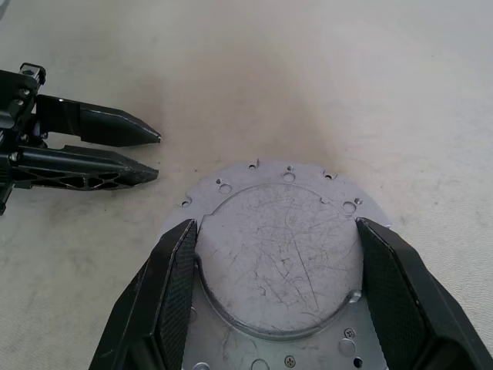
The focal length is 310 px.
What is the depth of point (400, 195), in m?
0.164
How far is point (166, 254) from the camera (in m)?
0.082
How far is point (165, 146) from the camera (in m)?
0.214
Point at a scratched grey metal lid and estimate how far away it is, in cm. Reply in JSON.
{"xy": [280, 252], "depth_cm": 10.0}
